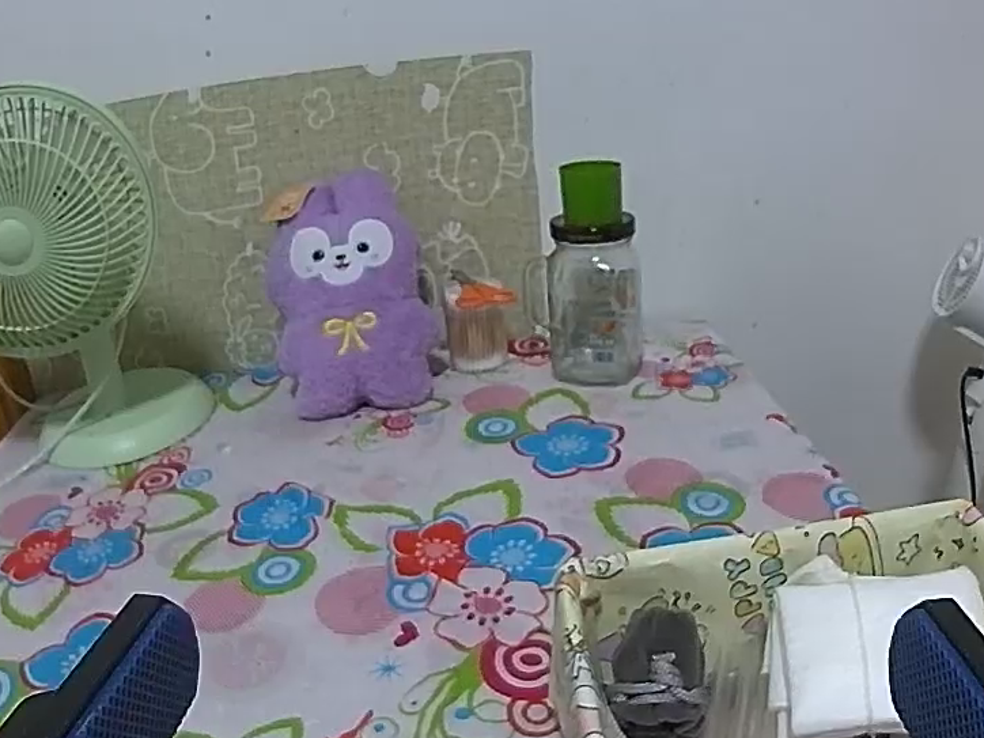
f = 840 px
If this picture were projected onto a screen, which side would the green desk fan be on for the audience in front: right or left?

left

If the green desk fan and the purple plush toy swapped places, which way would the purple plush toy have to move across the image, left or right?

left

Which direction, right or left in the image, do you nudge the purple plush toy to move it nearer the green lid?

right

